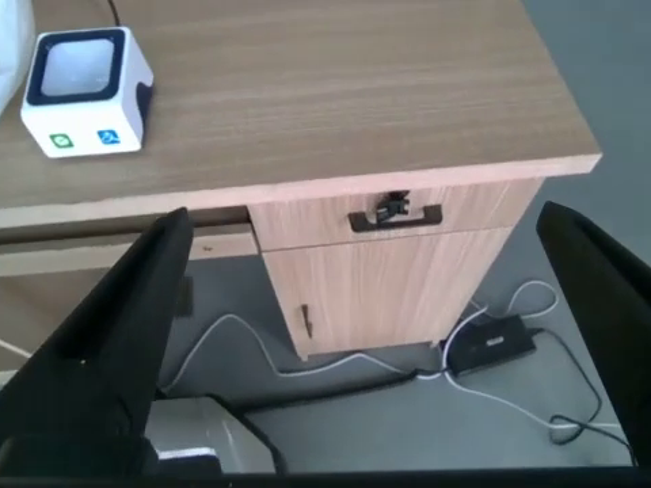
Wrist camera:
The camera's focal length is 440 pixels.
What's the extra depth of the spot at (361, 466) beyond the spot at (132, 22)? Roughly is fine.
514 mm
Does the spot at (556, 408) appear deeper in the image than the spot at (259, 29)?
yes
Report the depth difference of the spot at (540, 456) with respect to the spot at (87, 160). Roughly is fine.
599 mm
